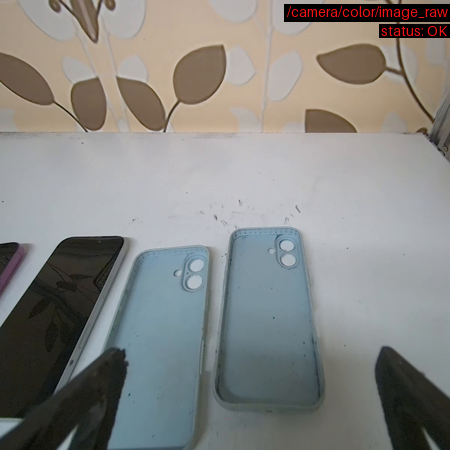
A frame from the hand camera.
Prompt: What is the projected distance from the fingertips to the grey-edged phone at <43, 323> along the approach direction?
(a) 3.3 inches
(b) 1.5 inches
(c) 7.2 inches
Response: a

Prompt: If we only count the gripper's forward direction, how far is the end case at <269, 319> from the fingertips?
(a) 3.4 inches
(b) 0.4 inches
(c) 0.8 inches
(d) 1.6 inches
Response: a

